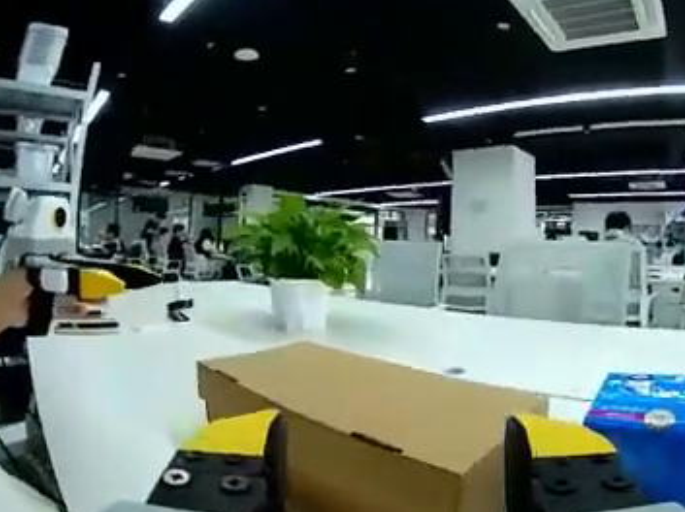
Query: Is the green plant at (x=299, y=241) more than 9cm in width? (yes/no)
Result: yes
